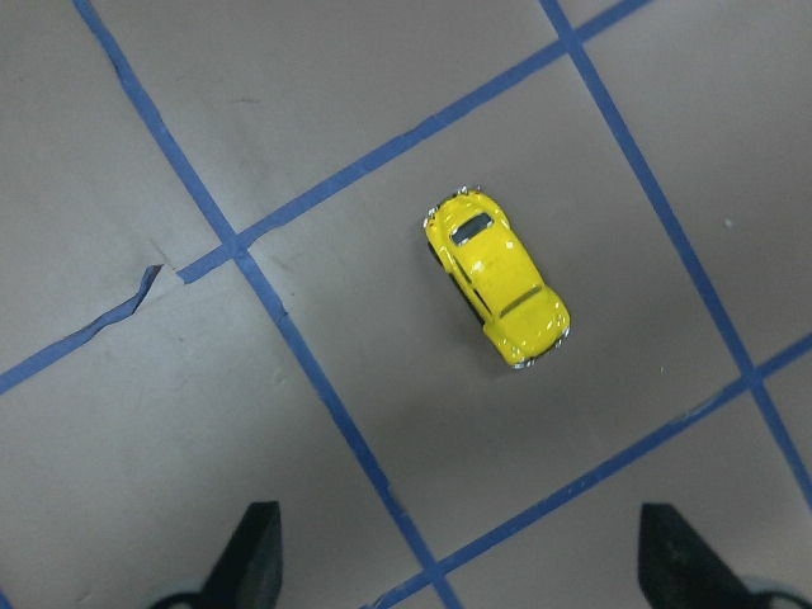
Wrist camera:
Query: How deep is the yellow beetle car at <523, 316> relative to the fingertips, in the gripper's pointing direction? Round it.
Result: roughly 7 in
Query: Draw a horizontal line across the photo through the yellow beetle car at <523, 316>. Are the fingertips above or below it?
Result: below
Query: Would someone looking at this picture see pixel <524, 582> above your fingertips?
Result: no
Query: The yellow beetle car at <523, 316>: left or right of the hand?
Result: right
